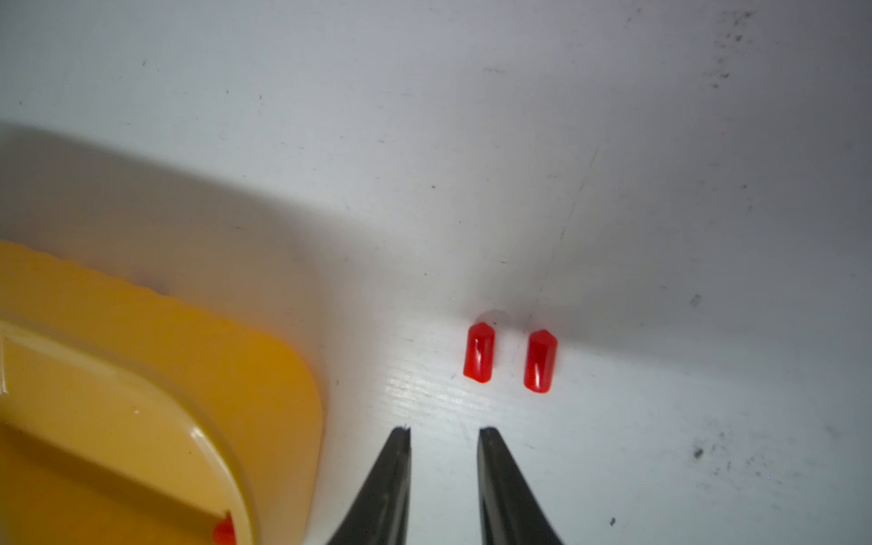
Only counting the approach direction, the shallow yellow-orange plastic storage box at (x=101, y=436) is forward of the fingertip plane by 0.056 metres.
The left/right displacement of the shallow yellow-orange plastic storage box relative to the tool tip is 0.198 metres left.
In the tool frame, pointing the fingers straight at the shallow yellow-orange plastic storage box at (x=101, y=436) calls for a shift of 0.198 metres left and 0.073 metres down.
